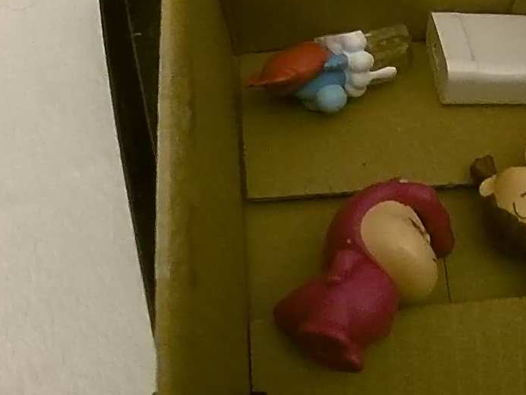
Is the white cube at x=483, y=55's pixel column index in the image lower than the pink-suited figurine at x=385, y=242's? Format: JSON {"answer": "no"}
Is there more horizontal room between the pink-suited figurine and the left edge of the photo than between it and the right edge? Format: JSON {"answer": "yes"}
